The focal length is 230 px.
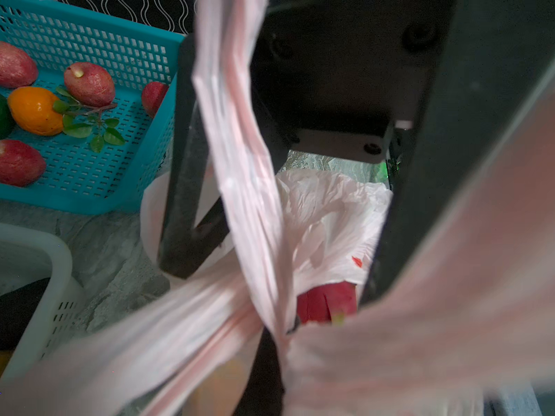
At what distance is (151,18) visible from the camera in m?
0.515

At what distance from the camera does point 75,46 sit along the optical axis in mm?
357

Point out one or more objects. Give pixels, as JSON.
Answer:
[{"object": "pink dragon fruit", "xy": [326, 302]}]

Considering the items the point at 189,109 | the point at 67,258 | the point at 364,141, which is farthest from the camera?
the point at 67,258

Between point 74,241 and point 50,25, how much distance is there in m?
0.296

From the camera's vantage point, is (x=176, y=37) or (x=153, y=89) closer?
(x=176, y=37)

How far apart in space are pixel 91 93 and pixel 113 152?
3.40 inches

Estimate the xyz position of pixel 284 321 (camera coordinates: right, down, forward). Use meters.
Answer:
(0.003, 0.037, 0.084)

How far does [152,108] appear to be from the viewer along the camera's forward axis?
1.171ft

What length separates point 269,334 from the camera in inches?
3.33

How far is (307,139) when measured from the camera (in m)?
0.115

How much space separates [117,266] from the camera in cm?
31.2

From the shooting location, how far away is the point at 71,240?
0.316 m

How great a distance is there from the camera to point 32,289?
0.252m

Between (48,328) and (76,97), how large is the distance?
0.315 metres

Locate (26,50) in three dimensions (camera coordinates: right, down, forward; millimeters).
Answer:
(-397, -234, 370)

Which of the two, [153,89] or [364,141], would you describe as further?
[153,89]

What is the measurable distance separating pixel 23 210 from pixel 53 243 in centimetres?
17.8
